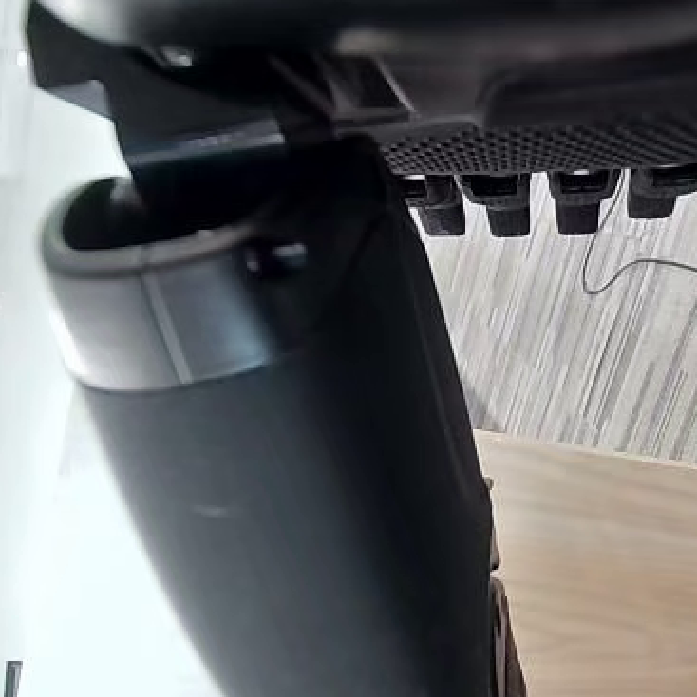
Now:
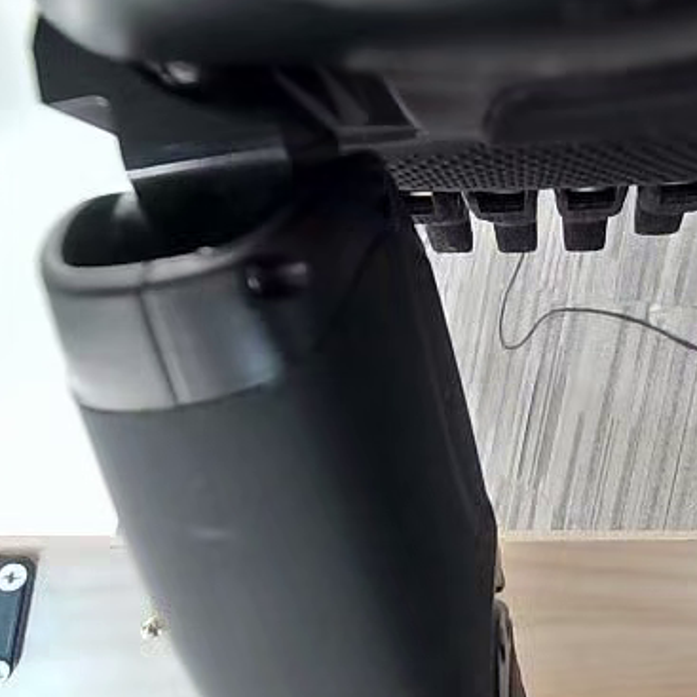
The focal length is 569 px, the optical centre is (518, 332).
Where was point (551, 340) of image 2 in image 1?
[632, 289]
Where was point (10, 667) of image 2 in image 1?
hidden
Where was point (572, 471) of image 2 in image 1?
[636, 414]
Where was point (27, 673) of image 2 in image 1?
hidden
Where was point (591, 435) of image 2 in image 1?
[658, 383]
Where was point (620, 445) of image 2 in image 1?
[685, 395]
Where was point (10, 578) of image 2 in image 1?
hidden
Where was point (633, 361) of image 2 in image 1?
out of view
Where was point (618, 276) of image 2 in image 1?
out of view
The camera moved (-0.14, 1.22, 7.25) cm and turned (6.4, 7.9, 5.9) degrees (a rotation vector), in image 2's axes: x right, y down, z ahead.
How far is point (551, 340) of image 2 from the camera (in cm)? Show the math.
In image 1: (632, 289)
Lens distortion: small
With the camera's turn undone = (632, 289) rotated by (-6.4, -7.9, -5.9) degrees = (550, 346)
Shift in y = 346 − 340 = 6 px, too small to triangulate
Depth ≈ 139.4 cm
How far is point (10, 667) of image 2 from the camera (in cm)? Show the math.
In image 1: hidden, so can't triangulate
Depth ≈ 16.4 cm
